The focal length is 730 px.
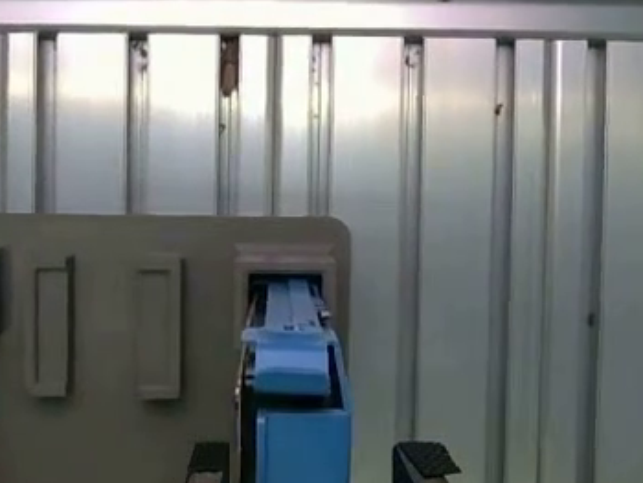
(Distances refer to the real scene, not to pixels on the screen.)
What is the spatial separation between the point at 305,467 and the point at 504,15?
22.8 centimetres

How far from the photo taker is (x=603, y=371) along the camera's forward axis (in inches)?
13.16

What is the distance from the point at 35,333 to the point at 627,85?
0.903ft

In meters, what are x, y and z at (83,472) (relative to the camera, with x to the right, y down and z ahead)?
(-0.103, 0.099, 0.313)

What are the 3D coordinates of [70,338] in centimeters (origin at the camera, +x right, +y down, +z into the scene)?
(-10.6, 4.1, 30.4)

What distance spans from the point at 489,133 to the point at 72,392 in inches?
8.33

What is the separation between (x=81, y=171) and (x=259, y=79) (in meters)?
0.088

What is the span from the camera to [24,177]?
30.9 cm

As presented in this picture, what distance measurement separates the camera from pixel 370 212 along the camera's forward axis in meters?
0.321

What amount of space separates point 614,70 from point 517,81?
1.69 inches

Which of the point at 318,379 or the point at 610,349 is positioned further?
the point at 610,349

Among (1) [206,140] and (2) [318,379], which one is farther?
(1) [206,140]

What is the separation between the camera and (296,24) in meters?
0.311

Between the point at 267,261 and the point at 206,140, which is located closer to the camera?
the point at 267,261

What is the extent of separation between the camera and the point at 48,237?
30.3 cm

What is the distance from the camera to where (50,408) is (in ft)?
1.015

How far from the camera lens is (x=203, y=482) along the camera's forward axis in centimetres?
13.6

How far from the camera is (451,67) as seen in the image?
1.043 feet

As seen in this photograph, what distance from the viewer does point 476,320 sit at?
1.078 ft

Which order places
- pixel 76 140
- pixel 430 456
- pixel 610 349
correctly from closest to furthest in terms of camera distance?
pixel 430 456, pixel 76 140, pixel 610 349

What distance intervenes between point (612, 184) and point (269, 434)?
22.7 cm

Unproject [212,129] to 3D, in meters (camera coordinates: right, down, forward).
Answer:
(-0.048, -0.049, 0.313)

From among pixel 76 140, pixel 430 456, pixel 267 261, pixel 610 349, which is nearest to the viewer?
pixel 430 456
